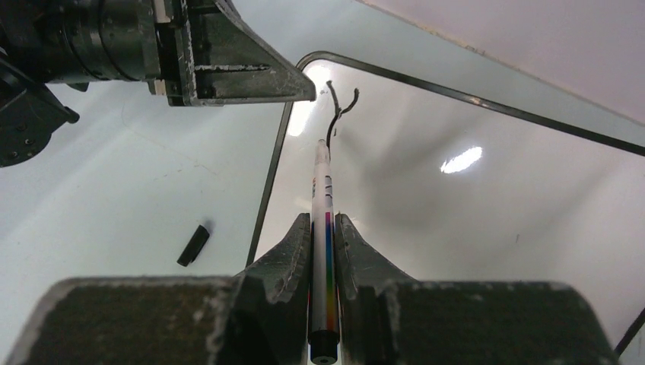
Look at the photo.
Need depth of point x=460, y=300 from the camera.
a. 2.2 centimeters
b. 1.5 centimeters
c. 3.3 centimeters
c.

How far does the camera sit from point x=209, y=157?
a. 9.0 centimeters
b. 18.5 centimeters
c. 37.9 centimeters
c.

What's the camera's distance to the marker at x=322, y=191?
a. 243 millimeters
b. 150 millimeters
b.

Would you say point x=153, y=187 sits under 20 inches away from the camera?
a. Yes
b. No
a.

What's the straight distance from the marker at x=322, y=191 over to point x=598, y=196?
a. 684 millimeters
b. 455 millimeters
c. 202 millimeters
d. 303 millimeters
c.

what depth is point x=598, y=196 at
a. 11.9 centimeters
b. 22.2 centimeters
b.

